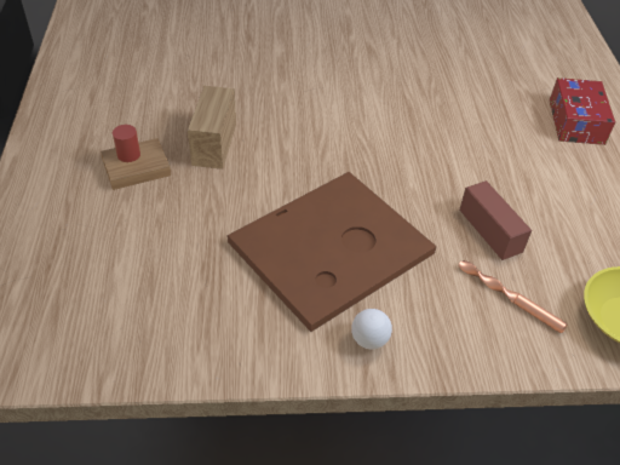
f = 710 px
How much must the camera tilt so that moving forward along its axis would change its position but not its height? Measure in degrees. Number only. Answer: 48
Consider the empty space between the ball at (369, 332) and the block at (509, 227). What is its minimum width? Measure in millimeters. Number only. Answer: 169
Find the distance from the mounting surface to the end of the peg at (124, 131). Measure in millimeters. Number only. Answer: 36
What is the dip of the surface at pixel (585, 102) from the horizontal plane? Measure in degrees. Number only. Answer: 0
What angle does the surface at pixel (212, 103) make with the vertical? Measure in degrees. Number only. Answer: 90
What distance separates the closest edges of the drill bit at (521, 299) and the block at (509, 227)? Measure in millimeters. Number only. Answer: 33
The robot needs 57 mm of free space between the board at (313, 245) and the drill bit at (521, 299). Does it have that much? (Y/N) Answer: N.
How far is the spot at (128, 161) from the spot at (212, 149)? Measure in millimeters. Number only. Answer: 102
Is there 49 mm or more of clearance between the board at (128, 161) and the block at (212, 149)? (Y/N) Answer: N.
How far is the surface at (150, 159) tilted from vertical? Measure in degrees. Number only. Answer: 90
